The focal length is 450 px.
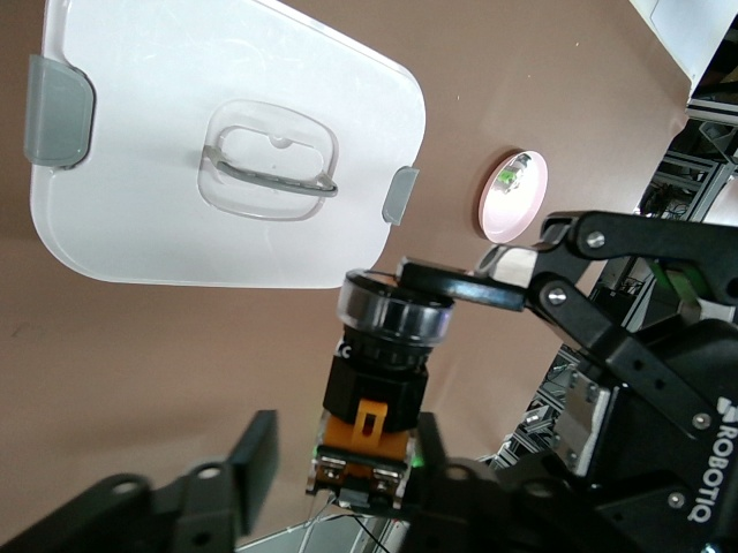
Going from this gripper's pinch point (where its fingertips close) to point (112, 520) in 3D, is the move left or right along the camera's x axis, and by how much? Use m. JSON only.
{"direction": "left", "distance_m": 0.047}

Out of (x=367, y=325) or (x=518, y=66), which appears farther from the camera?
(x=518, y=66)

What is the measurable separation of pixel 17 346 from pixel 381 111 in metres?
0.451

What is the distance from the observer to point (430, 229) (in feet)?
2.568

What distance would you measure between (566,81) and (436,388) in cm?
69.6

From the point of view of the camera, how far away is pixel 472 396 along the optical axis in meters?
1.185

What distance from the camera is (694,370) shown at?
0.148 m

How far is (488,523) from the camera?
0.104 m

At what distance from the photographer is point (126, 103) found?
0.298m

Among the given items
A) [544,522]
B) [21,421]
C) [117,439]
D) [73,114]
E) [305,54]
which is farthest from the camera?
[117,439]

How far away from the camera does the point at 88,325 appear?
0.504 m

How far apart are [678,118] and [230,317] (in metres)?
1.248

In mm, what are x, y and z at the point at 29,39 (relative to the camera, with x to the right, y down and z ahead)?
(-287, -202, 372)

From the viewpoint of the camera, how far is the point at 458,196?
0.785 metres

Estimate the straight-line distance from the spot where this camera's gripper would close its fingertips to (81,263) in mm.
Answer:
272

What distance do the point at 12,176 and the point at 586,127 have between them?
3.168 ft

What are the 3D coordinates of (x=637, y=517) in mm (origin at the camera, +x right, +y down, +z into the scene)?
(88, 79, 148)

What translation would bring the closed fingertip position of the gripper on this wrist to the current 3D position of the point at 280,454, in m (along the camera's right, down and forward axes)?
(-0.158, 0.255, 0.651)

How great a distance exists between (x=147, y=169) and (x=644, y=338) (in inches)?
12.85

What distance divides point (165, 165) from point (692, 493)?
0.354 m

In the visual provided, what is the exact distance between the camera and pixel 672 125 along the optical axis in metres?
1.175

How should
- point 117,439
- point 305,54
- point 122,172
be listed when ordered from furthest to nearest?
point 117,439, point 305,54, point 122,172

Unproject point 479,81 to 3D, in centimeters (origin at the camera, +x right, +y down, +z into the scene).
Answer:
(16.5, -31.1, 69.1)

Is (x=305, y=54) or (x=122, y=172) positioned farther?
(x=305, y=54)

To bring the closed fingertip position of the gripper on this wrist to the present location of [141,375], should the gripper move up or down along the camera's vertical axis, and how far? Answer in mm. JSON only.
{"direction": "down", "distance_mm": 59}

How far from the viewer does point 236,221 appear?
0.387 metres
